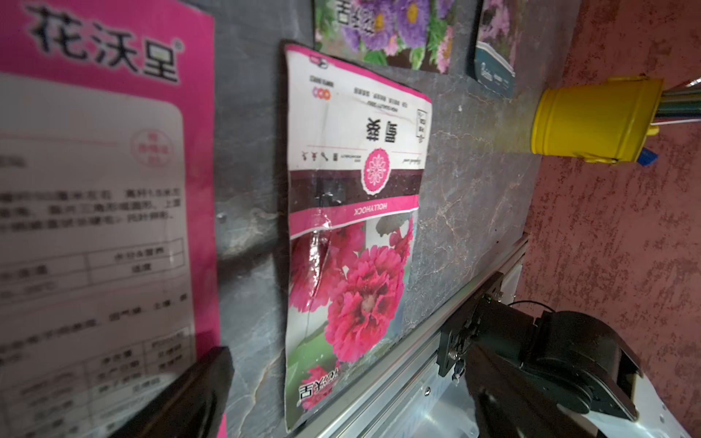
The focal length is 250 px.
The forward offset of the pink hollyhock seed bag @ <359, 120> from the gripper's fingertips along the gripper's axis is 0.066 meters.
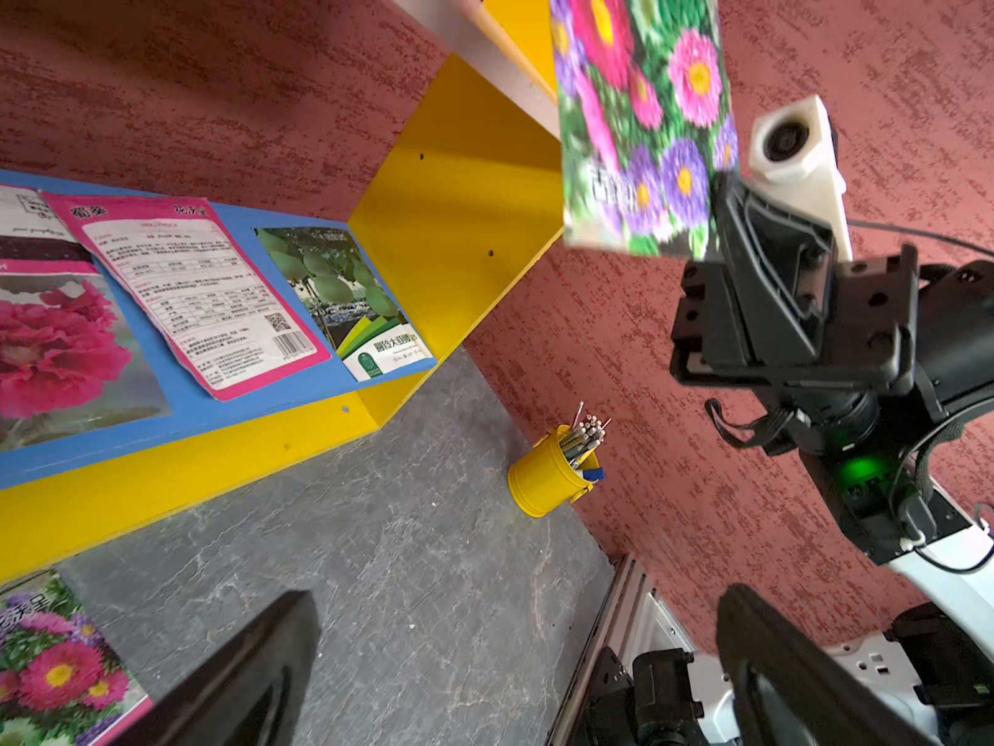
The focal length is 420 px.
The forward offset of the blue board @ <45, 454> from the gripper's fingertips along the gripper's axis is 0.105 meters.
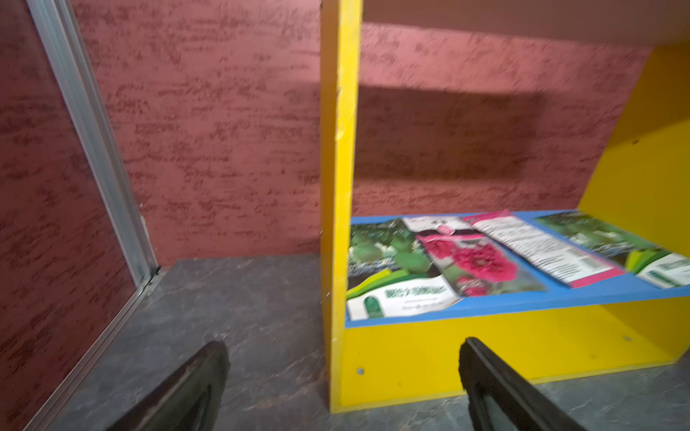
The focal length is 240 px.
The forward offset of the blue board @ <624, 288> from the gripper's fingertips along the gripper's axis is 0.149 meters.
